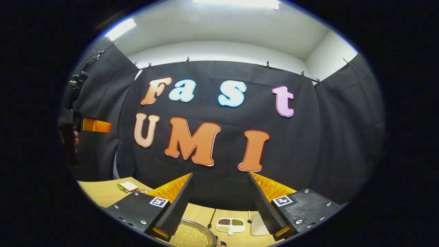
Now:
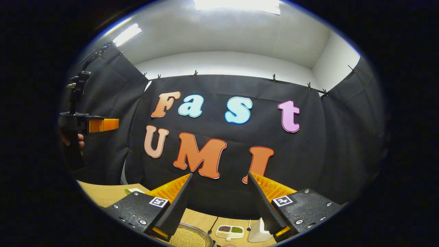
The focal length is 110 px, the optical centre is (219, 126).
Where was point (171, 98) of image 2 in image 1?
[162, 84]
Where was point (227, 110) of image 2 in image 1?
[220, 93]
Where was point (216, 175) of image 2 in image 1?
[211, 162]
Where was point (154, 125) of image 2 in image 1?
[144, 112]
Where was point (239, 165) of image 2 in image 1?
[234, 150]
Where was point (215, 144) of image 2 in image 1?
[208, 128]
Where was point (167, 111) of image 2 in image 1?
[158, 97]
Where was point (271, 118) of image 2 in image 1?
[266, 102]
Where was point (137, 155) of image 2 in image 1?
[127, 146]
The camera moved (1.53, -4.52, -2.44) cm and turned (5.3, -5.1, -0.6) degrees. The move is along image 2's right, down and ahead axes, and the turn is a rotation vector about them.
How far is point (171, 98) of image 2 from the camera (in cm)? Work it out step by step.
Match in image 1: (162, 84)
Lens distortion: too large to triangulate
Depth ≈ 78.9 cm
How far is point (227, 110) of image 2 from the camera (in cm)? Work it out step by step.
Match in image 1: (220, 93)
Lens distortion: too large to triangulate
Depth ≈ 63.6 cm
